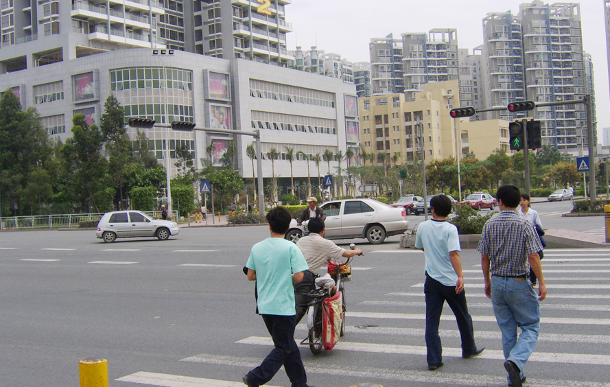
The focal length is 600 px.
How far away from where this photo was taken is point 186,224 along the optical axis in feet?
149

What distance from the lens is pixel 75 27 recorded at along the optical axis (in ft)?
250

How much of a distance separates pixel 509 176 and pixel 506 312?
7722 cm

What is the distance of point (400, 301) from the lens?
9880 millimetres

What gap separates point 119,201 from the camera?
52776mm

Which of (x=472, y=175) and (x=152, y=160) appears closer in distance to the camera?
(x=152, y=160)

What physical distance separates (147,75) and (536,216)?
6686 cm

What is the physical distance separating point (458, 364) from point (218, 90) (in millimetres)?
74566

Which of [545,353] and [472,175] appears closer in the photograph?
[545,353]

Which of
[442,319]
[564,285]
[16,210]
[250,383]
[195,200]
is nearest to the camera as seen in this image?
[250,383]

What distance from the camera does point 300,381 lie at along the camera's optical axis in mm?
5322

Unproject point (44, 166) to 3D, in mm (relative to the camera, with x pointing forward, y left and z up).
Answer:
(52259, 22731, 2363)

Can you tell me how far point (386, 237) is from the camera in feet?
67.0

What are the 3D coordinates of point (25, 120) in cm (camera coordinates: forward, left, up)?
(5095, 2381, 621)

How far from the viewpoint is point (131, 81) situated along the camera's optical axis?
71.5 meters

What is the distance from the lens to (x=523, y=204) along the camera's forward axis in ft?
34.6

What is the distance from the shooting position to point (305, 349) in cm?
717

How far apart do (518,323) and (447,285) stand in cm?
84

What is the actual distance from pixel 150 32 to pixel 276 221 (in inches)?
3068

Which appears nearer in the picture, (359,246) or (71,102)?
(359,246)

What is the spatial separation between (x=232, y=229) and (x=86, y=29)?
54106 mm

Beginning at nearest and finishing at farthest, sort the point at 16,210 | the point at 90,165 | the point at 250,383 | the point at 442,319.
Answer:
the point at 250,383 < the point at 442,319 < the point at 90,165 < the point at 16,210

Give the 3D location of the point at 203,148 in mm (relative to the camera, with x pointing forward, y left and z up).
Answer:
(74910, 12697, 5620)
